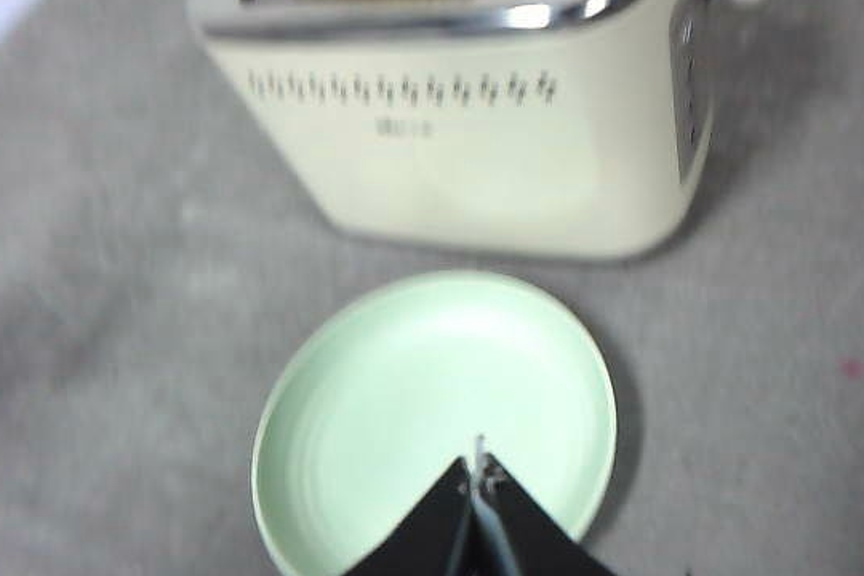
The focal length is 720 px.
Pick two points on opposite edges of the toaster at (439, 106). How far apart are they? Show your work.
True size ≈ 25.7 cm
Edge pixels: (247, 106), (711, 106)
Apparent size = 711 − 247 = 464 px
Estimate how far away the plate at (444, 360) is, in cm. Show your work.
True size ≈ 20.0 cm
Edge pixels: (253, 460), (610, 383)
Apparent size = √((610 − 253)² + (460 − 383)²) = 365 px
Depth = focal length × true size ÷ apparent size = 720 × 20.0 ÷ 365 = 39.5 cm
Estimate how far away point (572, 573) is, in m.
0.09
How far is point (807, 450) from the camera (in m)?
0.35
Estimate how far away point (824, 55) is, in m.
0.47
